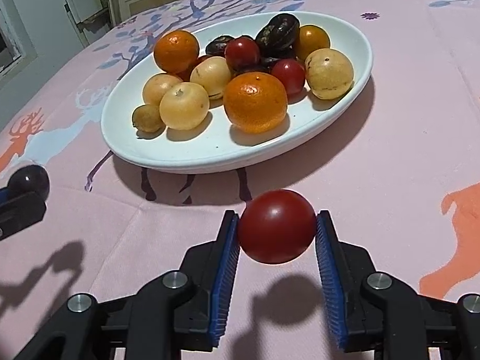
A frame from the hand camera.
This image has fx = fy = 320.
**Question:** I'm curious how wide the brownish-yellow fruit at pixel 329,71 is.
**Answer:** Approx. 36 mm.

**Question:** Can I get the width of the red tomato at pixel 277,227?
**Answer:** Approx. 30 mm.

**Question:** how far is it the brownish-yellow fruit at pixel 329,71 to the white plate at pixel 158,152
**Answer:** Approx. 150 mm.

